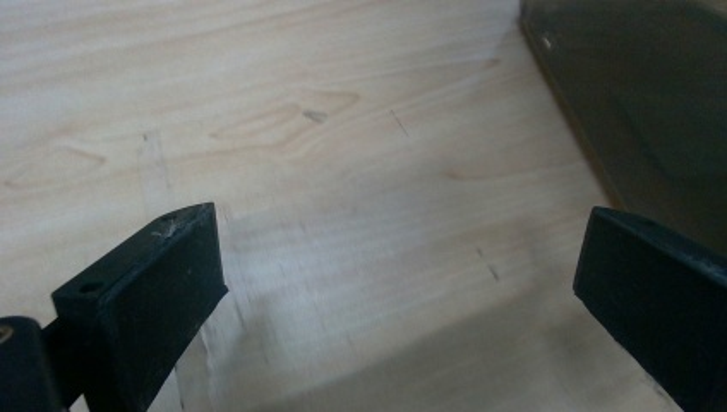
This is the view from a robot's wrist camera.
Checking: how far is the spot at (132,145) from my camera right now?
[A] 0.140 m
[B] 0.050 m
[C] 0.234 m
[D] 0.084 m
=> A
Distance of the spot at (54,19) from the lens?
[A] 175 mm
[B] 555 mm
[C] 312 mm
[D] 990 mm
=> A
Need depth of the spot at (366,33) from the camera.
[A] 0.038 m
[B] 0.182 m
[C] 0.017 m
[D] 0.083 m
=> B
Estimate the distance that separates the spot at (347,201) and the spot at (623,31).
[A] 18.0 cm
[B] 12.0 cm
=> A
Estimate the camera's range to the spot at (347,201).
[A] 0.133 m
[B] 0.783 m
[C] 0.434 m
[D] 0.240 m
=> A
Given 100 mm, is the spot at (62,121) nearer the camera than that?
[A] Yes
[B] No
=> B
